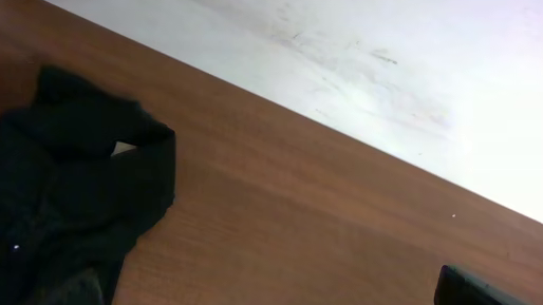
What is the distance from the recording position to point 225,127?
0.513 meters

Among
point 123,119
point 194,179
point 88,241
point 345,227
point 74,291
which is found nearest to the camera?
point 74,291

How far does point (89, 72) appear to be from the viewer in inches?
18.47

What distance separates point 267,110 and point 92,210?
0.986ft

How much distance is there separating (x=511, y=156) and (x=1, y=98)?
0.726 meters

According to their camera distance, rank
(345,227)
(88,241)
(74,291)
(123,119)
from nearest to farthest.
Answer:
(74,291)
(88,241)
(123,119)
(345,227)

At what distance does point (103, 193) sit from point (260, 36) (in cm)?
27.4

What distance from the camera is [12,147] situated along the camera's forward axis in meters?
0.335

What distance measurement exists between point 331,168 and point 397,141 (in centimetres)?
12.7

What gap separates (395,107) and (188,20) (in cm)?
31.8

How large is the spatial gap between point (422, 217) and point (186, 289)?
40.4cm

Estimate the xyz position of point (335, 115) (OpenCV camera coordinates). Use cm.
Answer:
(10.4, -5.9, 55.9)

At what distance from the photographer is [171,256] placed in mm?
409

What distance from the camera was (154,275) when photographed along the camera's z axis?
1.292 ft

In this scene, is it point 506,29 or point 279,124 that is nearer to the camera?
point 506,29

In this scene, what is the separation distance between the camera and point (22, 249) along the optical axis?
1.090ft

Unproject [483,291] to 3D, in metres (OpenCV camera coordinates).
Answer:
(0.047, 0.031, 0.074)

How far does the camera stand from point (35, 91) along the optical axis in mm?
432

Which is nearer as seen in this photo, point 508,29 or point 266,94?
point 508,29

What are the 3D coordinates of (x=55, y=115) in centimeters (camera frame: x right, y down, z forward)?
(-22.9, -3.9, 36.2)

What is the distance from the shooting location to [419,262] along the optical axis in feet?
1.775

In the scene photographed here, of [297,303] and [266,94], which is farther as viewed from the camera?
[266,94]

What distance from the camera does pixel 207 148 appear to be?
48.7 cm
